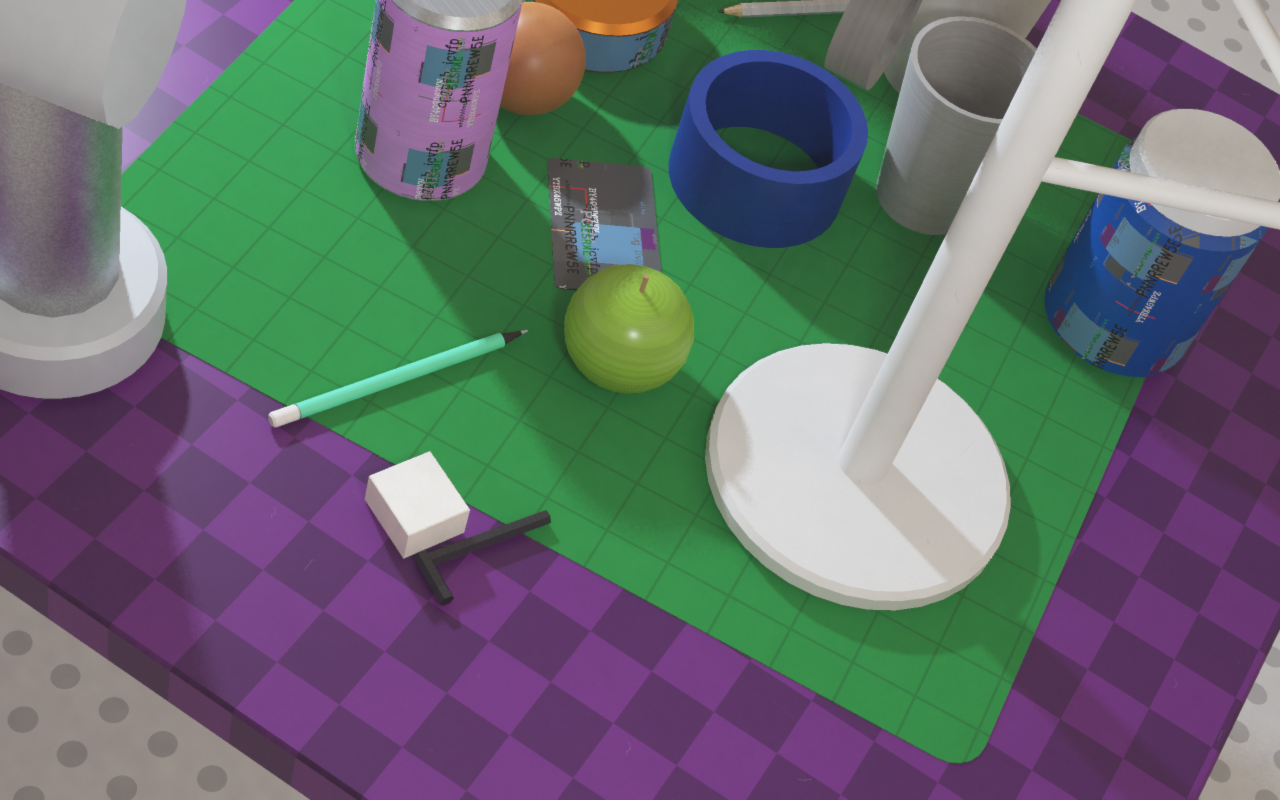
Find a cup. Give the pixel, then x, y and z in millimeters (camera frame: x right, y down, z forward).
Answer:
(941,131), at (147, -131, 1020)

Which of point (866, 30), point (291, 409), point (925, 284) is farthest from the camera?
point (291, 409)

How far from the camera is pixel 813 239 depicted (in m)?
1.065

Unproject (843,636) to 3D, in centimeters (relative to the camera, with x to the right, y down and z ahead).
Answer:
(9.0, 10.5, 92.3)

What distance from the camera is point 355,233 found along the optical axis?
1.004 m

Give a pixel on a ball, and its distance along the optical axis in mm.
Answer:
(543, 61), 1033 mm

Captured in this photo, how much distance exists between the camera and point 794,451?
37.86 inches

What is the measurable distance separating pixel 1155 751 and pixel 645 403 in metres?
0.278

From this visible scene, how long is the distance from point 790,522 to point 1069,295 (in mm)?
207

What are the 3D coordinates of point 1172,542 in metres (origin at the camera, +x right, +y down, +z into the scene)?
(0.254, 0.068, 0.996)

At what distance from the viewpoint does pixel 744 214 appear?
103.7 centimetres

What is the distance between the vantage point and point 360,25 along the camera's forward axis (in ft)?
3.575

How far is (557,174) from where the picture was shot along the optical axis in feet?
3.458

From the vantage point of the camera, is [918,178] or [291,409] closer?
[291,409]

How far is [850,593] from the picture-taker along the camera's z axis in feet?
3.028

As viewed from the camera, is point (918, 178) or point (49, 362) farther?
point (918, 178)

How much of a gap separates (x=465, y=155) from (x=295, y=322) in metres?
0.118

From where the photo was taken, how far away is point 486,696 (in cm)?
86.8

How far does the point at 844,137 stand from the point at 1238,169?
197 mm
